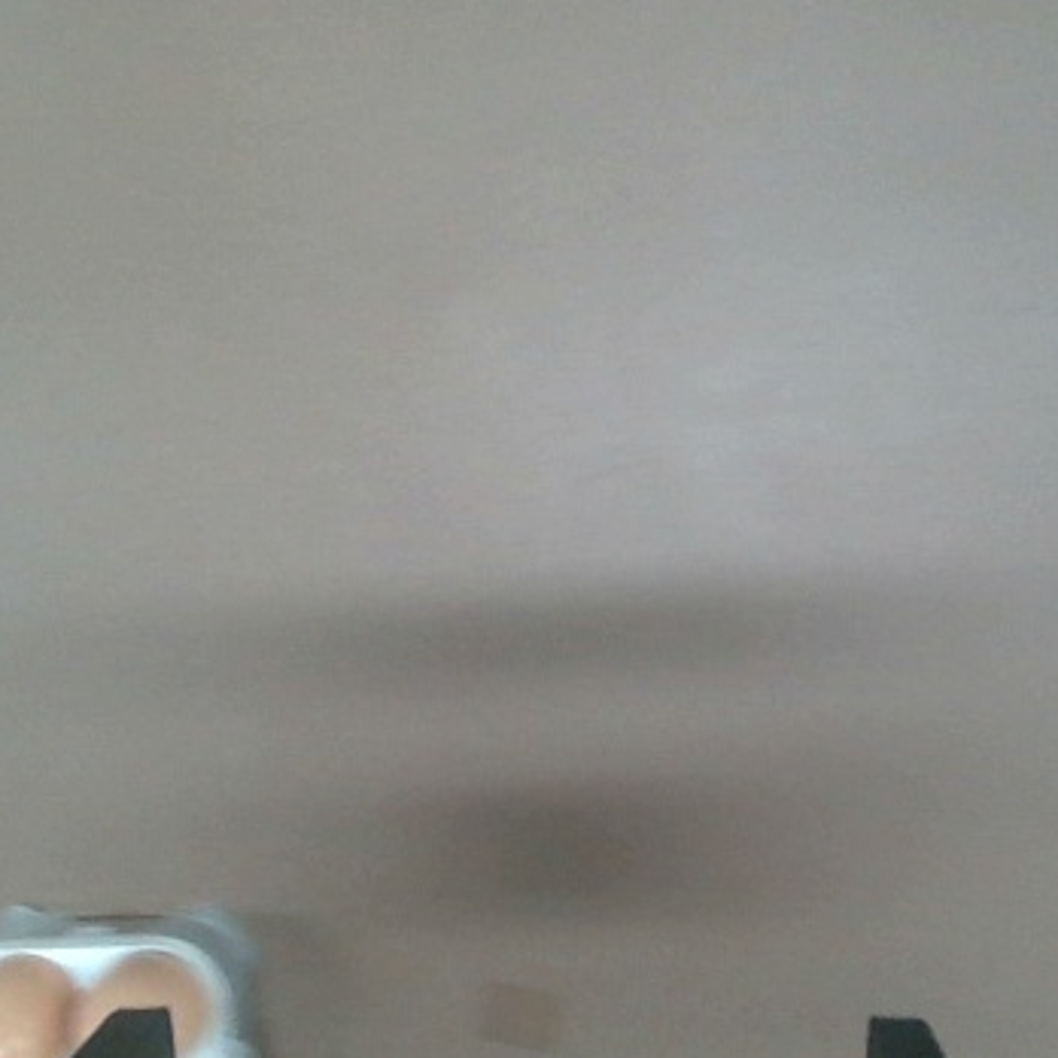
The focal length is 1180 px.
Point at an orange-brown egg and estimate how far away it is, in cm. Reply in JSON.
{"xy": [147, 977], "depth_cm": 40.7}
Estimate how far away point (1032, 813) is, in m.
0.414
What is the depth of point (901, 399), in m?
0.403
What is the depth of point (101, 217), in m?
0.415
